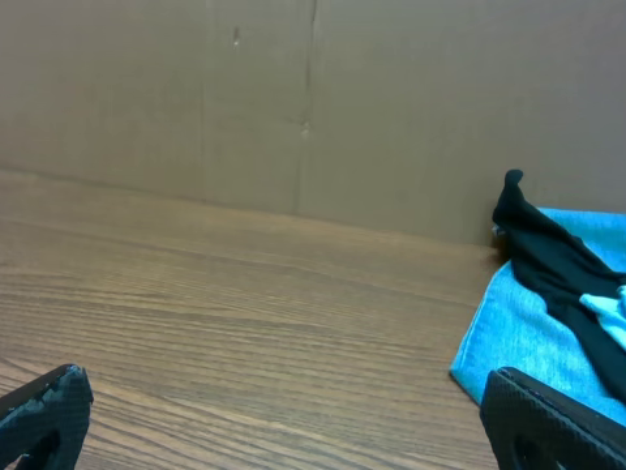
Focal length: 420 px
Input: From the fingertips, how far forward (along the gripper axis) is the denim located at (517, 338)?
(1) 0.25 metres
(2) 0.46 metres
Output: 1
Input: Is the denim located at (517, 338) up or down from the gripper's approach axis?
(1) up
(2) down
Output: 2
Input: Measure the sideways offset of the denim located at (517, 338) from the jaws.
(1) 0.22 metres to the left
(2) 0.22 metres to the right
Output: 2
